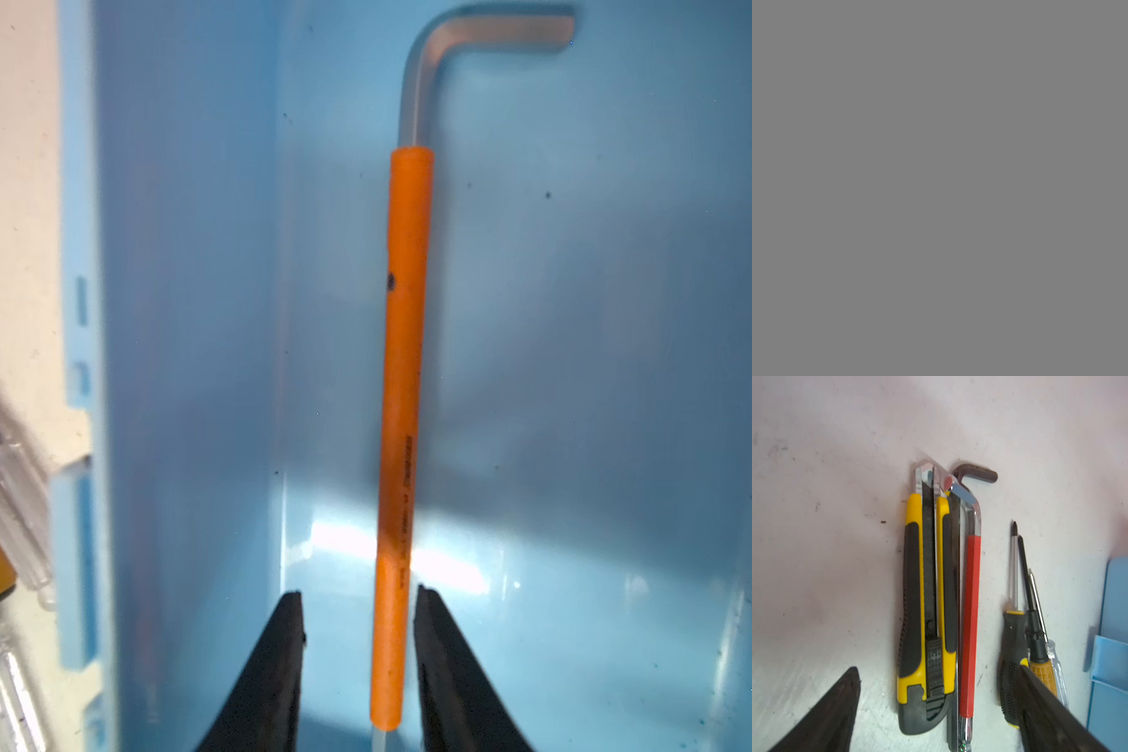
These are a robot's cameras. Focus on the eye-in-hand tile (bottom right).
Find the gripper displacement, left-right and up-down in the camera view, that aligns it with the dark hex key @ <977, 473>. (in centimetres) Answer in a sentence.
You'd go 3.6 cm to the right and 7.0 cm up.
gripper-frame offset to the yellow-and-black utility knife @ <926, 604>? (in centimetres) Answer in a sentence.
I'd say 0.5 cm to the left, 0.2 cm up and 5.0 cm forward.
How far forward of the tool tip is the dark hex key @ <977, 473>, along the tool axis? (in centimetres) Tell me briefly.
Estimated 11.9 cm.
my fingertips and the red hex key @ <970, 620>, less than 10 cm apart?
yes
